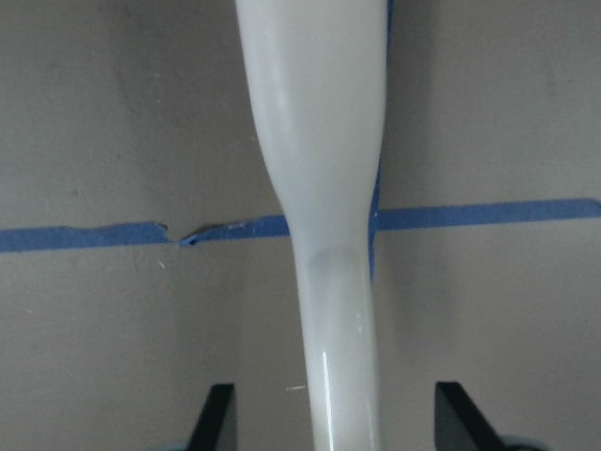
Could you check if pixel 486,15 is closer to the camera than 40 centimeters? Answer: Yes.
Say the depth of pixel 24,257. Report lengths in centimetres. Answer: 20.3
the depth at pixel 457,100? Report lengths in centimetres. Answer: 19.5
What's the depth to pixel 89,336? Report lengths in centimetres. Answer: 22.2
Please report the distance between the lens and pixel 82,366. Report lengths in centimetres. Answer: 22.9
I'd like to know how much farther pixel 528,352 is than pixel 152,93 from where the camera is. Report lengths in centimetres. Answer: 7.7
